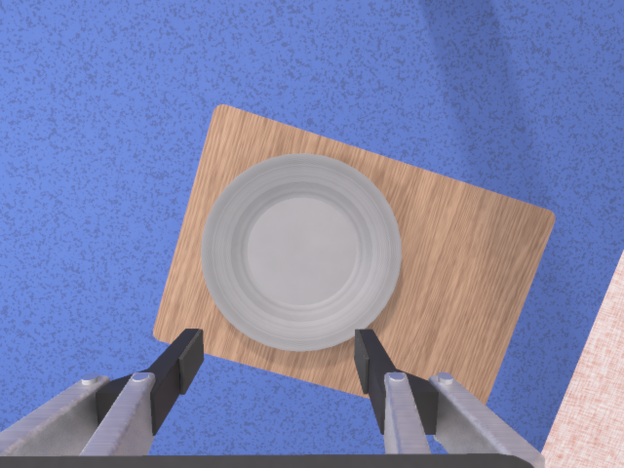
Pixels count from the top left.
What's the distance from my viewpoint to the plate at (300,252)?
405 mm
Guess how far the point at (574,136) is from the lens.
407 mm
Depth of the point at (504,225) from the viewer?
415 mm
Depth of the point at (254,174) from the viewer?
376 mm
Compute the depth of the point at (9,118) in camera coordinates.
382 mm
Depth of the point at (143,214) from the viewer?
398 mm
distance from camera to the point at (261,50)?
384 mm
